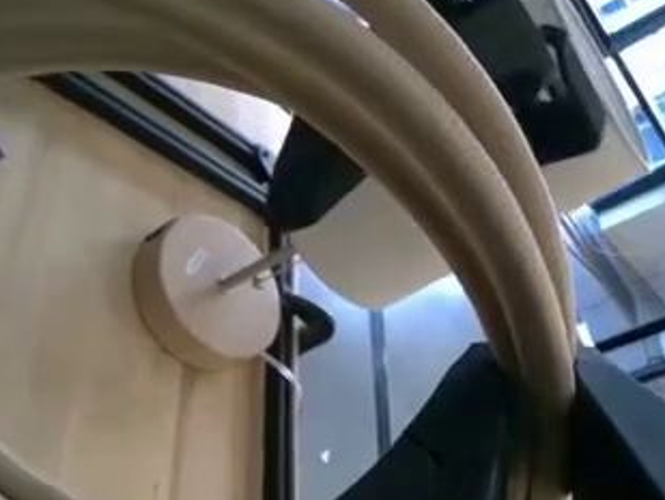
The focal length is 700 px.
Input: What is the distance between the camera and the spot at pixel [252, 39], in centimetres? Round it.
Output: 7 cm
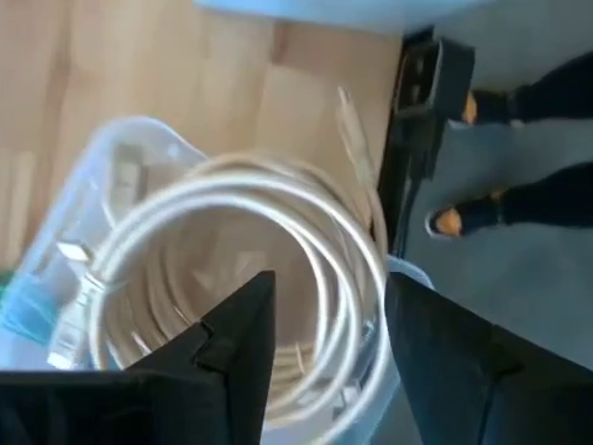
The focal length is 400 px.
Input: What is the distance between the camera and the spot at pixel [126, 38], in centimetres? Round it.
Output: 26 cm
